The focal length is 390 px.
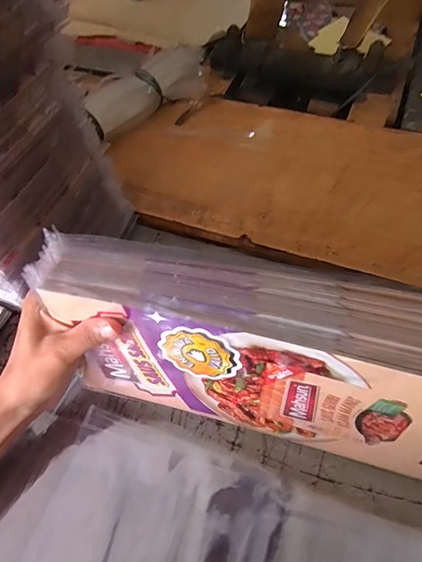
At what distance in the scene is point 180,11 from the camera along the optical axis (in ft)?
2.176

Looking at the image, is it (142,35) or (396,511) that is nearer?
(396,511)

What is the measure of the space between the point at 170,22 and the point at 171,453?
0.655m

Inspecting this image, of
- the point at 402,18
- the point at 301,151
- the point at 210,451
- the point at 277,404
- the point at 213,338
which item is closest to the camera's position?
the point at 213,338

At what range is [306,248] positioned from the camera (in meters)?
0.387

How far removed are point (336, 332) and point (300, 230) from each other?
20.5cm

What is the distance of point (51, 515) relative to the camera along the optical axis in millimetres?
289

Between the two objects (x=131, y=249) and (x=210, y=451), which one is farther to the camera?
(x=210, y=451)

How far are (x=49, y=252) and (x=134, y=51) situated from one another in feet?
1.624

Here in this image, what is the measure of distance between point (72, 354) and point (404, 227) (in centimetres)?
32.6

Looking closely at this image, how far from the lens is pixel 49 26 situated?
0.816 ft

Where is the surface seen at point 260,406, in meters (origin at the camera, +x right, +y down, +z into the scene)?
(0.035, 0.087, 0.272)

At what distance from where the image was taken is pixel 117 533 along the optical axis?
0.898ft

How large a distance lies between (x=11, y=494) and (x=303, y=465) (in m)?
0.223

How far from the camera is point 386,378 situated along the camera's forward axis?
0.207 m

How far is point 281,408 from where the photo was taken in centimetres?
26.6

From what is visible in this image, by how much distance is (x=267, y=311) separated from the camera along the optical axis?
0.222 metres

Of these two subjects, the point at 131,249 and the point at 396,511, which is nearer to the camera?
the point at 131,249

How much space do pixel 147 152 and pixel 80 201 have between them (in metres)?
0.173

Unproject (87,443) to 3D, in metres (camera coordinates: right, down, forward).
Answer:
(-0.099, 0.130, 0.315)

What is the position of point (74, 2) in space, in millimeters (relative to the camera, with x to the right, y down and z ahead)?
(-233, -477, 673)

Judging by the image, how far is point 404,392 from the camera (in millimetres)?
212

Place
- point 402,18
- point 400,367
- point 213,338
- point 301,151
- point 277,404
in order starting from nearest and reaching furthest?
point 400,367
point 213,338
point 277,404
point 301,151
point 402,18
